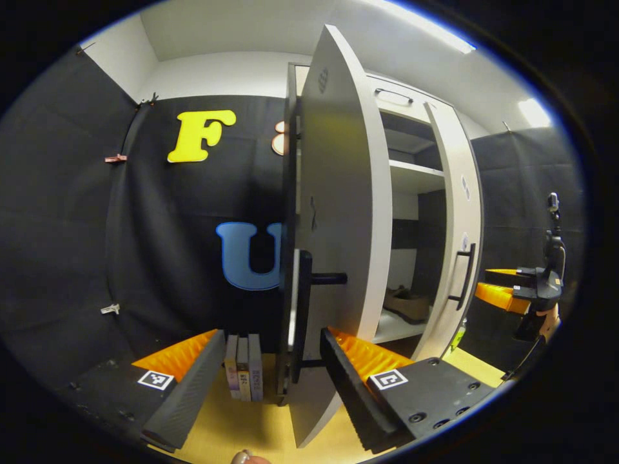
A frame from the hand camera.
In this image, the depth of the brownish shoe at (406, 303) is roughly 52.4 centimetres.
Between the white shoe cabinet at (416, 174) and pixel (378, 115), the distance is 44.8 centimetres.
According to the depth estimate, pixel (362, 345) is 10.9 centimetres from the camera.
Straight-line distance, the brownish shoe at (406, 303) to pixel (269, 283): 63.4 centimetres.
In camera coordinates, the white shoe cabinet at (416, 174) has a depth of 49.5 centimetres.
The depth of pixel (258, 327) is 92.3 centimetres.
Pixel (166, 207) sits 73.5 centimetres from the camera.
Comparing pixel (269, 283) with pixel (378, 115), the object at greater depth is pixel (269, 283).
